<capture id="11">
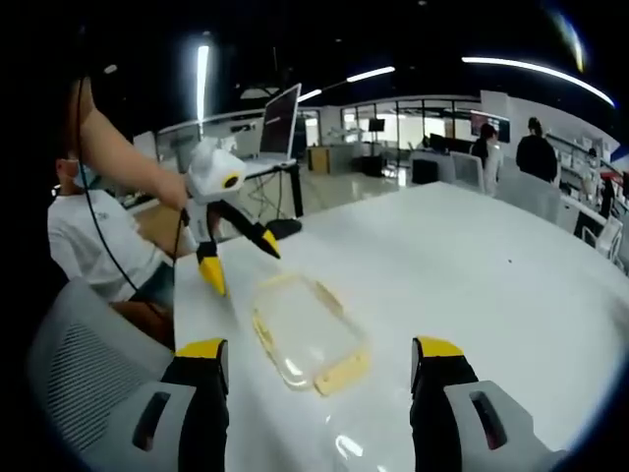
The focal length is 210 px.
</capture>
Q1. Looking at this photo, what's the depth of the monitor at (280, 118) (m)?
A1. 0.58 m

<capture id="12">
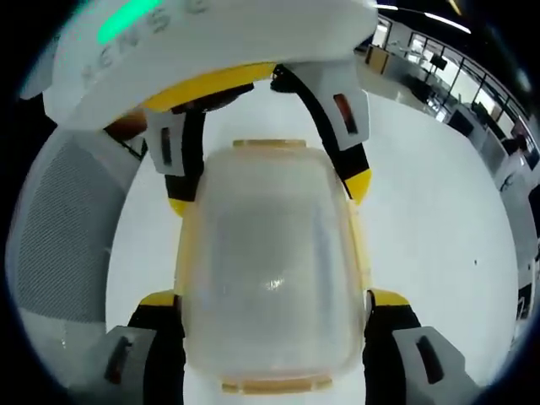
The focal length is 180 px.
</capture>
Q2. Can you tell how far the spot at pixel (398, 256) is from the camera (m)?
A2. 0.17 m

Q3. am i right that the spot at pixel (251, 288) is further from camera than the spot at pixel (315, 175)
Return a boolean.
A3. false

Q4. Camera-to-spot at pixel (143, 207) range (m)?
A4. 0.19 m

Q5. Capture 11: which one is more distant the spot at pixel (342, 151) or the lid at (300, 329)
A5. the spot at pixel (342, 151)

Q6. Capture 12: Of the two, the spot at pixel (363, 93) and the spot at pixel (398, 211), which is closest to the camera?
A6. the spot at pixel (363, 93)

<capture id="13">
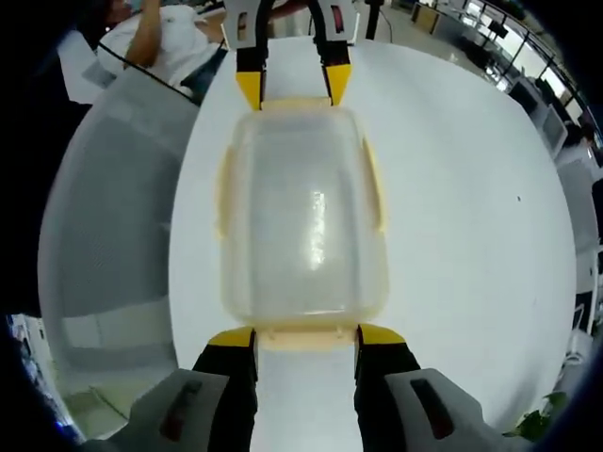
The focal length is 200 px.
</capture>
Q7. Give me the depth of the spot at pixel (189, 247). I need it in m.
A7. 0.21 m

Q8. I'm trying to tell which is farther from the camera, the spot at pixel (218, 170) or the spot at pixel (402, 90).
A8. the spot at pixel (402, 90)

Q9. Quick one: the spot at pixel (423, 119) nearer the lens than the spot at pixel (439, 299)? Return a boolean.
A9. false

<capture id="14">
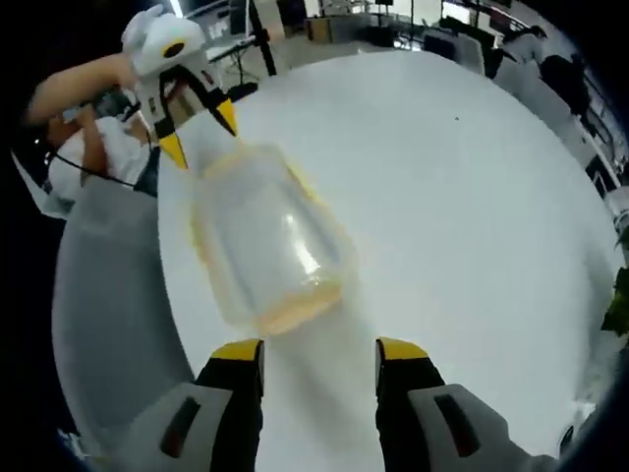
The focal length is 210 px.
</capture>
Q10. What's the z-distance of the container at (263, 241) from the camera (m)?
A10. 0.24 m

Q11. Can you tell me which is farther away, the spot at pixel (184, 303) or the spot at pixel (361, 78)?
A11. the spot at pixel (361, 78)

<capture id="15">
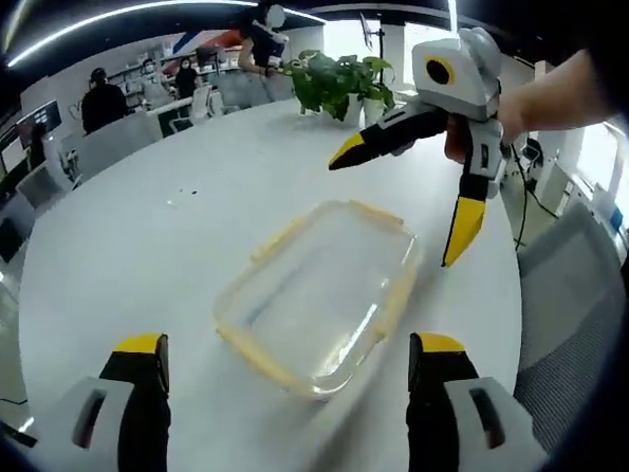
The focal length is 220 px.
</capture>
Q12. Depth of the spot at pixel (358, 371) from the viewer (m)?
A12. 0.17 m

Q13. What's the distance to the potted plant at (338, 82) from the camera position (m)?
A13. 0.58 m

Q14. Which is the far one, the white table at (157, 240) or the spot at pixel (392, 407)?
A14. the white table at (157, 240)

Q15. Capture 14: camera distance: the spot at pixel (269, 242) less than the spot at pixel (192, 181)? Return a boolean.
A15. true

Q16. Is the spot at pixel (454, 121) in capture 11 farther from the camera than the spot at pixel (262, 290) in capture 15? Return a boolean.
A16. true

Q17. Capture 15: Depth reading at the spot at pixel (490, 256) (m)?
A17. 0.28 m

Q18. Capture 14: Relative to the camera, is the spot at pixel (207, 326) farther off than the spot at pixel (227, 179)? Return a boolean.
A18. false

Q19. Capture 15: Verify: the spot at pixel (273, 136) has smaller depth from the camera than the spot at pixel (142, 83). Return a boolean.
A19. true

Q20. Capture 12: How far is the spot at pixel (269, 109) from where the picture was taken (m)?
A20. 0.29 m

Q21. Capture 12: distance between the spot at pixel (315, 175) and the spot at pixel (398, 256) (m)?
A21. 0.14 m

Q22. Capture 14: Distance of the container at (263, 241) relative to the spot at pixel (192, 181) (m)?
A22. 0.20 m

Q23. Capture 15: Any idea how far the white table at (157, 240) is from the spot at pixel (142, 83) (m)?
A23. 4.39 m

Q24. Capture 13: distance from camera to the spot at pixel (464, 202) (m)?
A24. 0.21 m

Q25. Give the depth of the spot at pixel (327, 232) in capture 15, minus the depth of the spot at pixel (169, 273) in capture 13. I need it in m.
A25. 0.11 m

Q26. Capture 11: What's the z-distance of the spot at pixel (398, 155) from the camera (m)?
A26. 4.08 m

